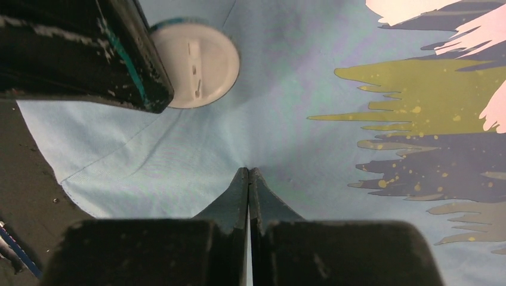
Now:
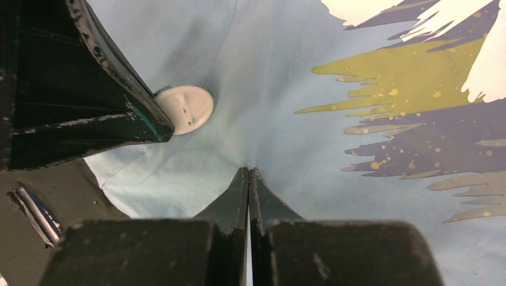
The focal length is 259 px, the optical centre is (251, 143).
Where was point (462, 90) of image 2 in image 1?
[480, 117]
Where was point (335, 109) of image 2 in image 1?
[353, 120]
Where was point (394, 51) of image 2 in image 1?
[425, 64]
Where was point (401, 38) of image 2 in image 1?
[435, 50]
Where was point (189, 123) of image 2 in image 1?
moved
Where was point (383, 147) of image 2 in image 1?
[394, 165]
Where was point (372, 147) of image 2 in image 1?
[382, 164]
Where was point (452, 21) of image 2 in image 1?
[490, 41]
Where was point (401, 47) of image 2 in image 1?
[432, 60]
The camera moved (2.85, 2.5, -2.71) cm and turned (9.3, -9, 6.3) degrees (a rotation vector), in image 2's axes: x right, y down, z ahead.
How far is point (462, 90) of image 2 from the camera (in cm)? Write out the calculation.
Match in image 1: (480, 117)
Lens distortion: small
Corrected for the turn = (480, 117) rotated by (-9.3, 9, -6.3) degrees = (558, 127)
Parallax in x = 558 - 462 = 96 px
Pixels from centre = 558 - 251 = 307 px
Depth = (focal length * move right - pixels from centre * move ahead) / parallax = (259 * 2.85 - 307 * (-2.71)) / 96 = (738.15 - (-831.97)) / 96 = 1570.12 / 96 = 16.4 cm
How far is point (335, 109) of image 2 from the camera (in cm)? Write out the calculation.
Match in image 1: (353, 120)
Lens distortion: small
Corrected for the turn = (353, 120) rotated by (-9.3, 9, -6.3) degrees = (402, 148)
Parallax in x = 402 - 335 = 67 px
Pixels from centre = 402 - 251 = 151 px
Depth = (focal length * move right - pixels from centre * move ahead) / parallax = (259 * 2.85 - 151 * (-2.71)) / 67 = (738.15 - (-409.21)) / 67 = 1147.36 / 67 = 17.1 cm
